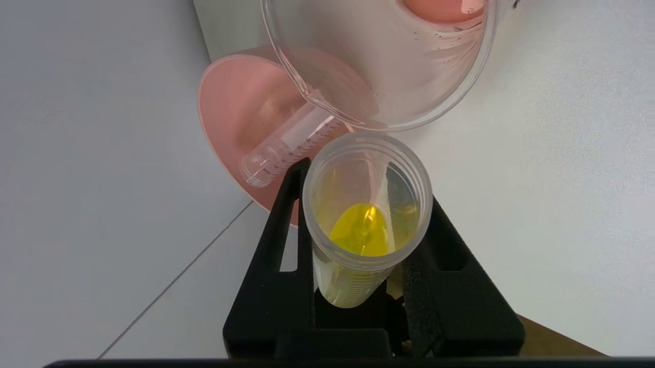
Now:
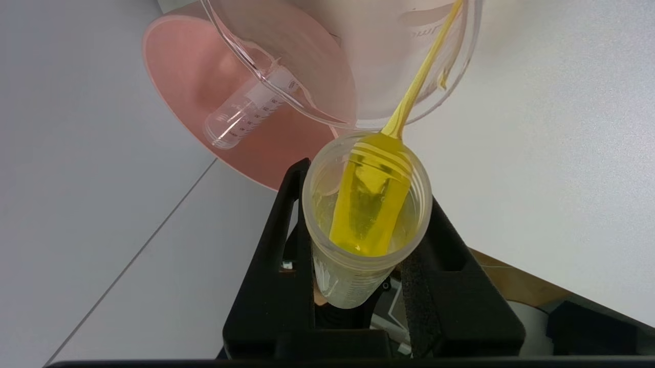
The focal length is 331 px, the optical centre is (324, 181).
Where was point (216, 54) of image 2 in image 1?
[260, 98]
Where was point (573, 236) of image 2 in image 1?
[616, 290]
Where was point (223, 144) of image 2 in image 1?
[257, 182]
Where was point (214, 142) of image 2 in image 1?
[248, 179]
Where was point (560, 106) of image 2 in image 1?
[583, 143]
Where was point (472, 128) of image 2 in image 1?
[497, 170]
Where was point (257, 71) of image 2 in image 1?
[304, 88]
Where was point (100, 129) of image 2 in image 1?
[145, 165]
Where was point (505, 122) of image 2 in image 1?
[529, 162]
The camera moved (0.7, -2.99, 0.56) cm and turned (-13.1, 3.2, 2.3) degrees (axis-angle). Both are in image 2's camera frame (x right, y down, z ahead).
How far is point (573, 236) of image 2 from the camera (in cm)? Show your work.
Same point in image 1: (616, 290)
Lens distortion: small
Without the rotation = (616, 290) rotated by (13.1, -3.2, -2.3) degrees = (576, 197)
Parallax in y = 197 - 236 = -39 px
Pixels from centre = 197 - 181 = 16 px
Depth = (focal length * move down - pixels from centre * move ahead) / parallax = (331 * (-2.99) - 16 * 0.56) / (-39) = (-989.69 - 8.96) / (-39) = -998.65 / (-39) = 25.6 cm
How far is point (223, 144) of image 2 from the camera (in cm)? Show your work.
Same point in image 1: (257, 182)
Lens distortion: small
Without the rotation = (257, 182) rotated by (13.1, -3.2, -2.3) degrees = (234, 108)
Parallax in y = 108 - 144 = -36 px
Pixels from centre = 108 - 181 = -73 px
Depth = (focal length * move down - pixels from centre * move ahead) / parallax = (331 * (-2.99) - (-73) * 0.56) / (-36) = (-989.69 - (-40.88)) / (-36) = -948.81 / (-36) = 26.4 cm
